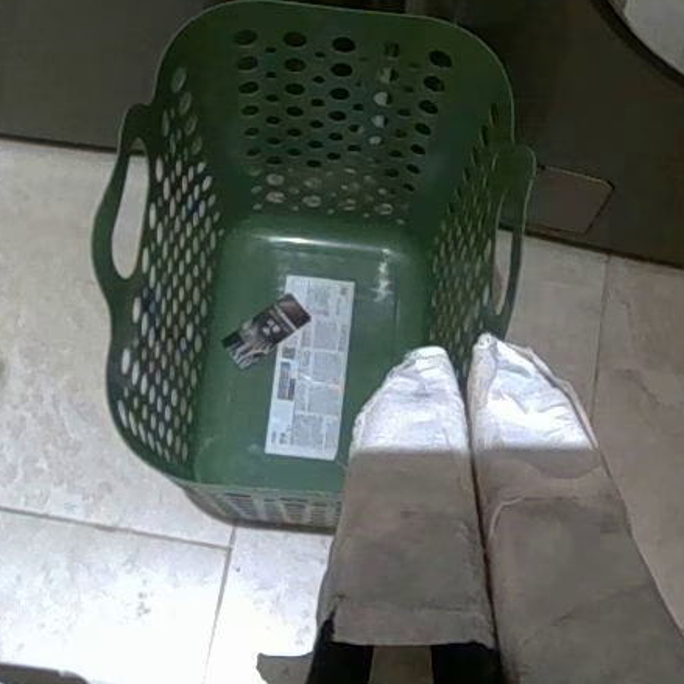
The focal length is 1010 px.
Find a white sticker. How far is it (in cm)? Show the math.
Location: (309, 370)
Opposite edges: (300, 457), (319, 278)
Size in pixels = √((319 − 300)² + (457 − 278)²) = 180 px
Physical size ≈ 19.5 cm
Distance from the camera = focal length × physical size / size in pixels = 1010 × 19.5 / 180 = 109.4 cm
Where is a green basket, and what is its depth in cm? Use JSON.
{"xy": [323, 128], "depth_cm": 93.0}
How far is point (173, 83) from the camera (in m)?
0.794
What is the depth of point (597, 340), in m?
1.081
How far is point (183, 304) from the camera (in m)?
0.896
